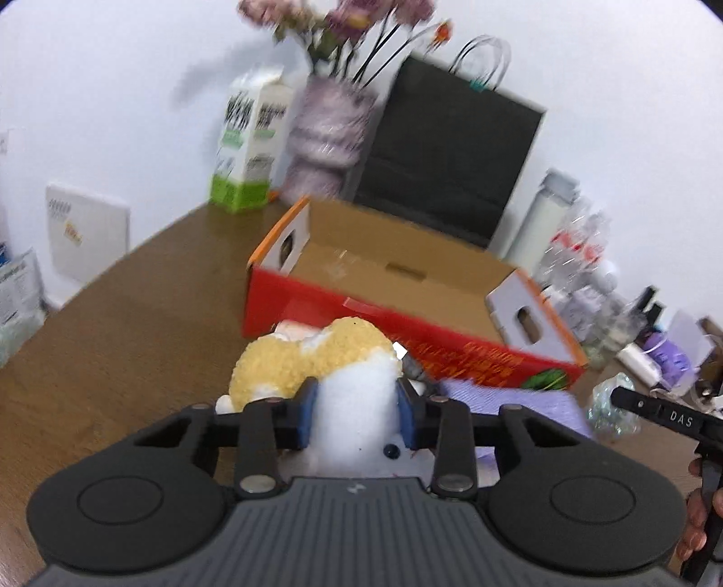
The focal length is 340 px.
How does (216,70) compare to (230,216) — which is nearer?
(230,216)

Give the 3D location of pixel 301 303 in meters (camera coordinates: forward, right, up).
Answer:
(0.255, -0.043, -0.001)

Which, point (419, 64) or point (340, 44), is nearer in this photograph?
point (340, 44)

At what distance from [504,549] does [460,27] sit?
0.723 meters

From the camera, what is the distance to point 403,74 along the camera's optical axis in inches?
17.75

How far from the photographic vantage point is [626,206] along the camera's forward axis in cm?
58.8

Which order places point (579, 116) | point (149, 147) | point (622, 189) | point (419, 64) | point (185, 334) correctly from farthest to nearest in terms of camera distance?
point (149, 147) > point (622, 189) > point (579, 116) > point (419, 64) > point (185, 334)

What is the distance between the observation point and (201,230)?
0.412 m

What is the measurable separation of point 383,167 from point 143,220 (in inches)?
25.11

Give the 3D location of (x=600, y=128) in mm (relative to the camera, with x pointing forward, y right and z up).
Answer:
(513, 522, 375)

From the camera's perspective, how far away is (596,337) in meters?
0.439

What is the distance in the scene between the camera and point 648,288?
675mm

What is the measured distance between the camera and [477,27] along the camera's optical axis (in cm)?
45.6

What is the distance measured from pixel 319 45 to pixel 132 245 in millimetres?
713

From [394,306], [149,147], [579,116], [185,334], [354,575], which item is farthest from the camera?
[149,147]

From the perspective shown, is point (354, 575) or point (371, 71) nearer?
point (354, 575)

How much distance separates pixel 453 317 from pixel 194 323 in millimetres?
303

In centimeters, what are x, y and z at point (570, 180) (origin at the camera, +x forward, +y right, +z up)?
(46.0, 35.8, 20.4)

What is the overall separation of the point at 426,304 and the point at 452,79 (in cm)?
37.4

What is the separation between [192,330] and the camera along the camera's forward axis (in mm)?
264

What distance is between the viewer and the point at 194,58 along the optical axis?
1.722 feet

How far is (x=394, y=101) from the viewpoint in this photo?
0.472m

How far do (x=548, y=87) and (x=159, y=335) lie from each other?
75.7 cm
